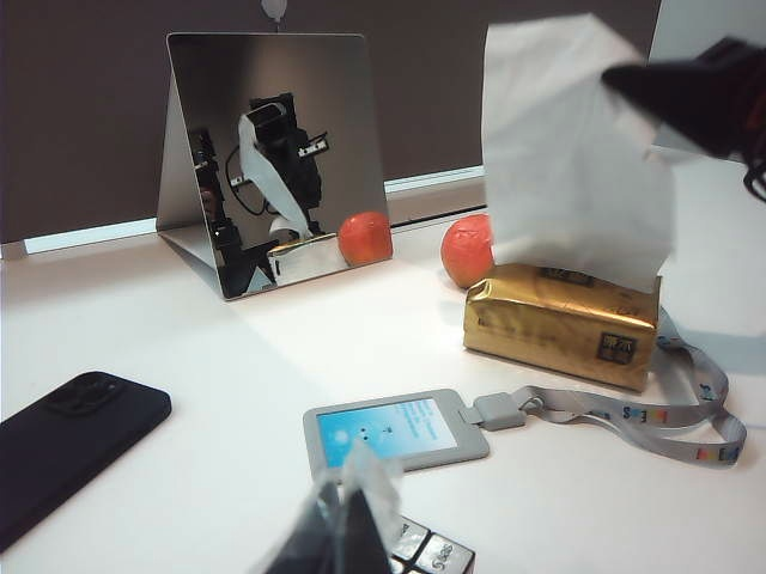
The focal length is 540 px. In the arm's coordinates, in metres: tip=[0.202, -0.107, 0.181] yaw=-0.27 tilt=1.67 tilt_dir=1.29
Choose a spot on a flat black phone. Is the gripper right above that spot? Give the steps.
Flat black phone: pixel (71, 444)
Going straight down, the gripper lands: below the image
Error right in the image ≈ -0.184 m
Error up in the image ≈ 0.186 m
Image right, in the arm's axes = (cos(yaw), sin(yaw)) = (cos(-0.27), sin(-0.27)) = (0.964, -0.267)
Image up, in the arm's axes = (-sin(yaw), cos(yaw)) = (0.267, 0.964)
Move = error right * image right + error up * image up = -0.184 * (0.964, -0.267) + 0.186 * (0.267, 0.964) = (-0.128, 0.228) m
Target = tip + move = (0.202, -0.107) + (-0.128, 0.228) = (0.074, 0.121) m
Distance to move = sqrt((-0.128)^2 + 0.228^2) = 0.261 m
Lined up (within 0.02 m)? 0.261 >= 0.02, so no
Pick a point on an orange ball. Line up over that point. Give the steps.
Orange ball: pixel (467, 250)
Going straight down, the gripper lands: below the image
Error right in the image ≈ 0.073 m
Error up in the image ≈ 0.409 m
Image right, in the arm's axes = (cos(yaw), sin(yaw)) = (cos(-0.27), sin(-0.27)) = (0.964, -0.267)
Image up, in the arm's axes = (-sin(yaw), cos(yaw)) = (0.267, 0.964)
Move = error right * image right + error up * image up = 0.073 * (0.964, -0.267) + 0.409 * (0.267, 0.964) = (0.180, 0.375) m
Target = tip + move = (0.202, -0.107) + (0.180, 0.375) = (0.382, 0.268) m
Distance to move = sqrt(0.180^2 + 0.375^2) = 0.416 m
Lined up to begin with (within 0.02 m)? 0.416 >= 0.02, so no
